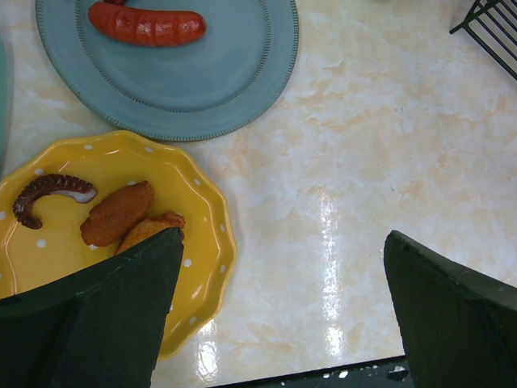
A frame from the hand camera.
Query: Which way must the blue-grey plate seen at (182, 93) move to reach the yellow plate seen at (25, 258), left or right?
A) right B) left
Result: B
Query: Vertically in the image, from the yellow plate seen at (25, 258) to the blue-grey plate seen at (182, 93): up or down?
A) down B) up
Result: B
Query: Pick right or left: where is the red sausage seen at (144, 27) relative to the yellow plate seen at (25, 258) in the photo?
A) right B) left
Result: A
Query: Direction in the image for moving the yellow plate seen at (25, 258) to the red sausage seen at (144, 27)? Pick up or down.
A) up B) down
Result: A
